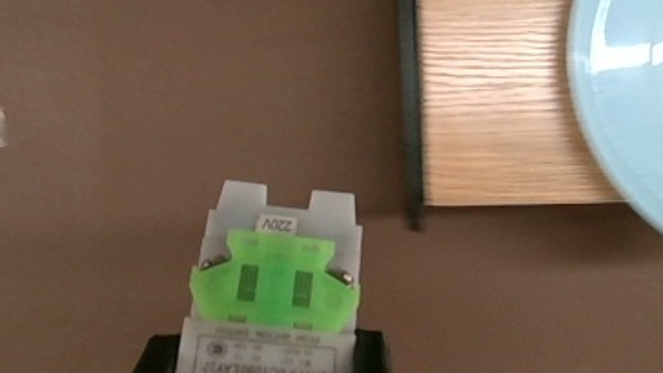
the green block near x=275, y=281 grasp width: 0.02 m
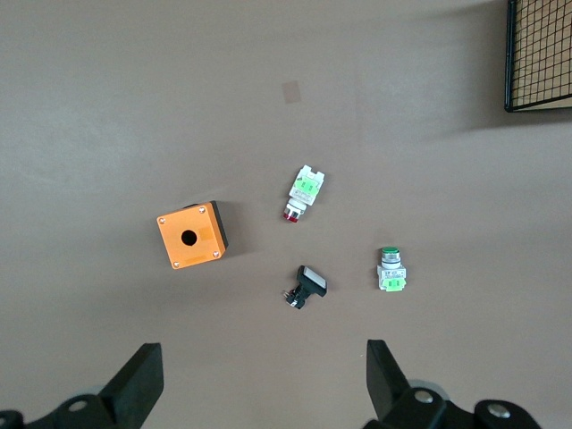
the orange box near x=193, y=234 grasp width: 0.08 m
